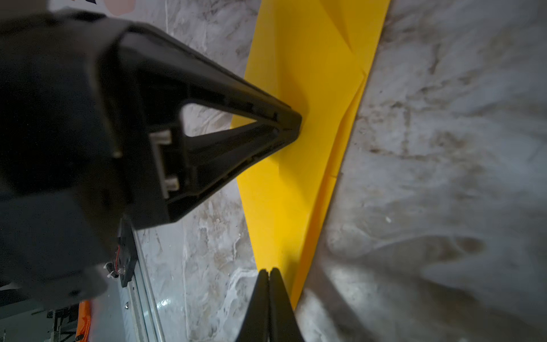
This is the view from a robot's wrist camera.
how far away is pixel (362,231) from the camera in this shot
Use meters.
0.086 m
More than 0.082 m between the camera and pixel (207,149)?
Yes
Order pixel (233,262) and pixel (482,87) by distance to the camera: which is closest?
Pixel (482,87)
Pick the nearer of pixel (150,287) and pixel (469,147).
Pixel (469,147)
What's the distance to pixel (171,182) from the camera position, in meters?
0.077 m
